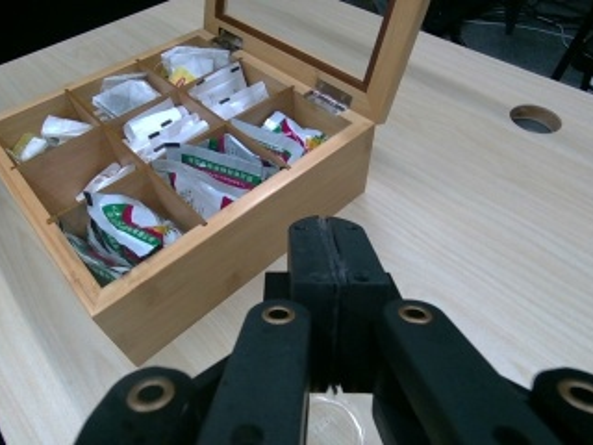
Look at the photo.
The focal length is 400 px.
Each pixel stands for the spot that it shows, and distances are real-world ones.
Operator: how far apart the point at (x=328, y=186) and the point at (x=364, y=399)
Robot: 150 mm
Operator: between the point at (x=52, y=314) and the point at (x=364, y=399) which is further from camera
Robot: The point at (x=52, y=314)
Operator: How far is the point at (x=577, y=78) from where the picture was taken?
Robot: 1572 mm
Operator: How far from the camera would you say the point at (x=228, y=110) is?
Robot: 339 mm
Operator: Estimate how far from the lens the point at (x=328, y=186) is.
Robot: 307 mm
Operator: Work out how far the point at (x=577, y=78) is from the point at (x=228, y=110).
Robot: 1743 mm
